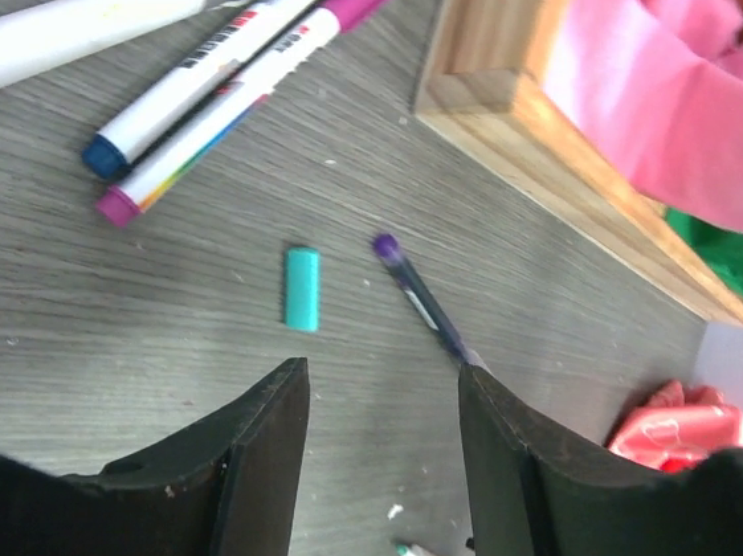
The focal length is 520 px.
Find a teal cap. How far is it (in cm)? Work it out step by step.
Position in the image: (302, 286)
Endpoints: (301, 246), (301, 330)
Size in the image = 330 - 246 = 84 px
Actual size ≈ 3.1 cm
Depth = focal length × actual size / size in the image = 520 × 3.1 / 84 = 19.2 cm
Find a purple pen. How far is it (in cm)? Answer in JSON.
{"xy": [420, 297], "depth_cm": 24.2}
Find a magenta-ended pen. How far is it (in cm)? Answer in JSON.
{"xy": [217, 127], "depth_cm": 15.6}
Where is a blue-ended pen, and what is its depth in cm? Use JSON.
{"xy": [191, 86], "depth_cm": 14.9}
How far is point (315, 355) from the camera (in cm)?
21.6
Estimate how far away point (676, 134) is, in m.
0.328
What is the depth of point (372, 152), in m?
0.212
